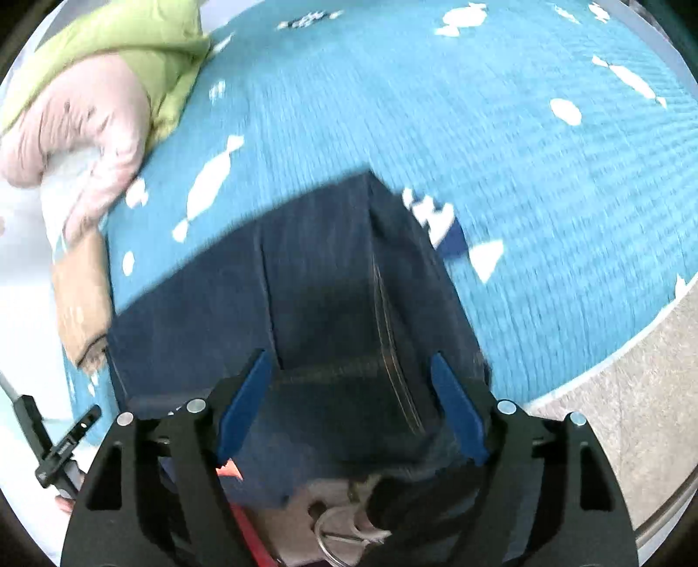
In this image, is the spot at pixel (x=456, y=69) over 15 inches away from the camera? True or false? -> False.
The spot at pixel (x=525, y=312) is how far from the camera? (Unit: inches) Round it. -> About 6 inches.
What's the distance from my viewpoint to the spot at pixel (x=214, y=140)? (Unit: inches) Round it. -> About 12 inches.
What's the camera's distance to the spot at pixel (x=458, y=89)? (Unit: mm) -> About 211 millimetres.
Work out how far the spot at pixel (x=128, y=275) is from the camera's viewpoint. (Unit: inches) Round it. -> About 14 inches.
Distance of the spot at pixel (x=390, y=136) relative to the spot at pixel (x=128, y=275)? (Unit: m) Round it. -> About 0.46 metres.
